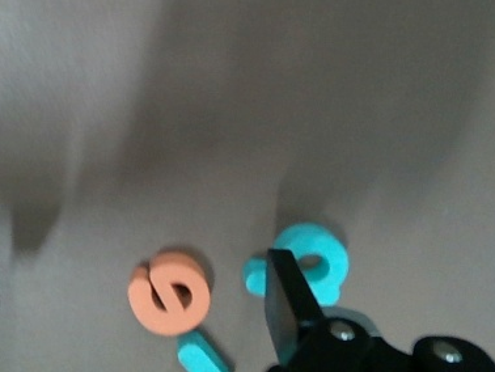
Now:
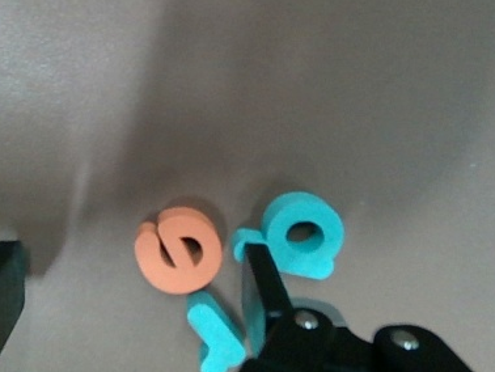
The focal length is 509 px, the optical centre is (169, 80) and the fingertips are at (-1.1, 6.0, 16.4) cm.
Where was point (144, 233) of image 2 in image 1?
[137, 279]
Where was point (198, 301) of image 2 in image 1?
[188, 342]
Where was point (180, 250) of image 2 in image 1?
[171, 295]
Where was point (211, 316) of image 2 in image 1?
[200, 355]
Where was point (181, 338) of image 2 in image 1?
out of view
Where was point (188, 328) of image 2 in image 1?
[179, 366]
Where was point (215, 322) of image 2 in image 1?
[204, 361]
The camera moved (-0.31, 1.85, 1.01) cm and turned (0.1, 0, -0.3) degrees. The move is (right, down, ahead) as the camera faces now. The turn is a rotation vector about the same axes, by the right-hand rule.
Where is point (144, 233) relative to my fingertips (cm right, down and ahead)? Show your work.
In image 1: (137, 279)
Lens distortion: small
Corrected for the turn = (137, 279) rotated by (-0.1, 0, 0.3) degrees = (136, 280)
Parallax in y = 280 - 233 = 47 px
Pixels from centre = 280 - 80 = 200 px
Depth = (focal length * move down - pixels from centre * move ahead) / parallax = (509 * 1.85 - 200 * 1.01) / 47 = (941.65 - 202) / 47 = 739.65 / 47 = 15.7 cm
Right of the camera = (x - centre x) * depth / focal length = (144 - 169) * 15.7 / 509 = -0.8 cm
Down from the camera = (y - centre y) * depth / focal length = (233 - 80) * 15.7 / 509 = 4.7 cm
From the fingertips = (right, down, depth) - fingertips = (-0.8, 4.7, 15.7) - (-1.1, 6.0, 16.4) = (0.3, -1.3, -0.7) cm
Between the fingers? maybe
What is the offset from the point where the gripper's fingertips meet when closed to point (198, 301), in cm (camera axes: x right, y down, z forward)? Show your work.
In image 1: (188, 342)
Lens distortion: small
Corrected for the turn = (188, 342) rotated by (-0.1, 0, 0.3) degrees = (187, 343)
Parallax in y = 343 - 301 = 42 px
Pixels from centre = 343 - 80 = 263 px
Depth = (focal length * move down - pixels from centre * move ahead) / parallax = (509 * 1.85 - 263 * 1.01) / 42 = (941.65 - 265.63) / 42 = 676.02 / 42 = 16.1 cm
Right of the camera = (x - centre x) * depth / focal length = (198 - 169) * 16.1 / 509 = 0.9 cm
Down from the camera = (y - centre y) * depth / focal length = (301 - 80) * 16.1 / 509 = 7.0 cm
From the fingertips = (right, down, depth) - fingertips = (0.9, 7.0, 16.1) - (-1.1, 6.0, 16.4) = (2.0, 1.0, -0.3) cm
Between the fingers? maybe
